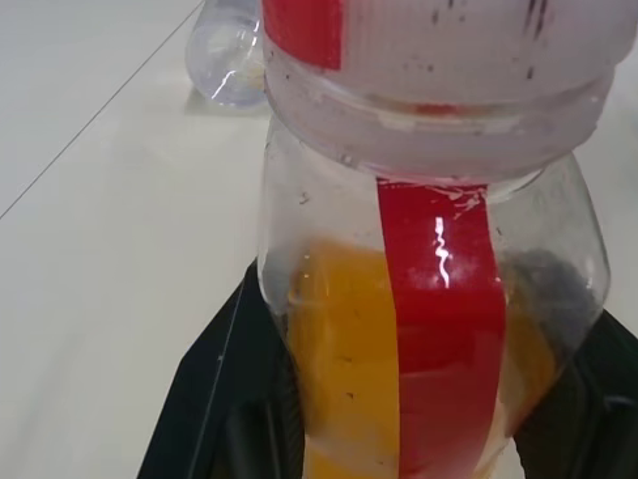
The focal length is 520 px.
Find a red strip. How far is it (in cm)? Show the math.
Position in the image: (449, 399)
Edge pixels: (398, 349), (503, 346)
Apparent span = √((503 - 398)² + (349 - 346)²) = 105 px
Physical span ≈ 1.2 cm
Distance = focal length × physical span / apparent span = 520 × 1.2 / 105 = 5.9 cm
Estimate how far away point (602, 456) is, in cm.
6.4
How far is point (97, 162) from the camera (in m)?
0.29
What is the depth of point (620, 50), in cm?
6.2
